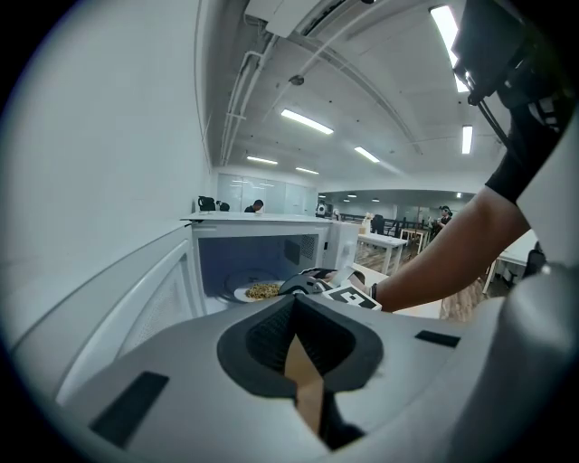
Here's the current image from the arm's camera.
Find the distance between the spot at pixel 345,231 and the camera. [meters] Roughly 0.36 m.
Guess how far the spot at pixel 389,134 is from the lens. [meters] It's 2.81 m away.
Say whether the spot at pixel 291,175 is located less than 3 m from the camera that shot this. no
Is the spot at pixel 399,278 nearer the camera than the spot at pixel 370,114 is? yes
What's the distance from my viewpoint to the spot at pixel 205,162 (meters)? I'd estimate 2.75 m.
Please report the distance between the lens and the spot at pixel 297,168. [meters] The spot at pixel 297,168 sits about 6.07 m away.
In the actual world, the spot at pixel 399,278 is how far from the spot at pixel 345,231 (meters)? Looks like 0.19 m.
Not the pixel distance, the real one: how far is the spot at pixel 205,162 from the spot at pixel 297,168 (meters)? Roughly 4.23 m.
